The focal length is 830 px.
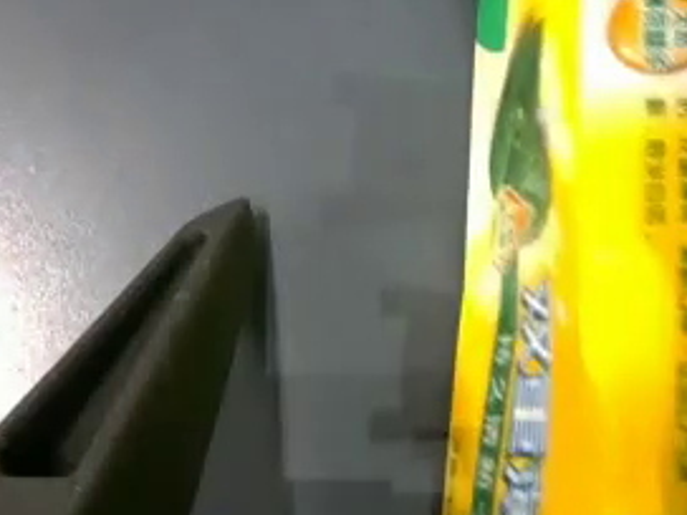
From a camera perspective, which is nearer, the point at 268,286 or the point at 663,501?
the point at 663,501

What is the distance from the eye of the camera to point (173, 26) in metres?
0.14

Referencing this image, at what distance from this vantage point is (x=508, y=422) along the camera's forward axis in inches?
3.81

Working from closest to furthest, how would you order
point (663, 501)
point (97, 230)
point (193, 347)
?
point (663, 501)
point (193, 347)
point (97, 230)

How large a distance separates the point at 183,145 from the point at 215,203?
0.40 inches

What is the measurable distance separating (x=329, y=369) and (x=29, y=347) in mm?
41

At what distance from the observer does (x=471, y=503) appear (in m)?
0.10

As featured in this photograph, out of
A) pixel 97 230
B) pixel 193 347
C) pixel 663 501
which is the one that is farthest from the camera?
pixel 97 230

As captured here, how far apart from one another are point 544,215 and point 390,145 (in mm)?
47

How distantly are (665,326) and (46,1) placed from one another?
103mm

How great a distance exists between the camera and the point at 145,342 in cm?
10.0

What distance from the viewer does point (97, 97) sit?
0.13 meters

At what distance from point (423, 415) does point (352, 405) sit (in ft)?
0.04

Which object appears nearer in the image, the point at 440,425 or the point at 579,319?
the point at 579,319

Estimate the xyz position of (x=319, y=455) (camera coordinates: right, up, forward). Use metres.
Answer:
(-0.003, -0.029, 0.127)

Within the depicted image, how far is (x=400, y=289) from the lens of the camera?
133 millimetres

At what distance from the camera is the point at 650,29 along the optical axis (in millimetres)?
91

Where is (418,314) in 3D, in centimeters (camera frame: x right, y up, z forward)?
(1.2, -0.9, 13.2)

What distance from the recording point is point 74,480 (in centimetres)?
8.2

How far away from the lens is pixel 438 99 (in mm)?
140

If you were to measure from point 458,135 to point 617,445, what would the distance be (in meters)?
0.07

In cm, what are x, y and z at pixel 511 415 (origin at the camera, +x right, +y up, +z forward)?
(2.0, -1.9, 9.6)

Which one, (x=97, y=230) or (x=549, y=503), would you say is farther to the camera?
(x=97, y=230)
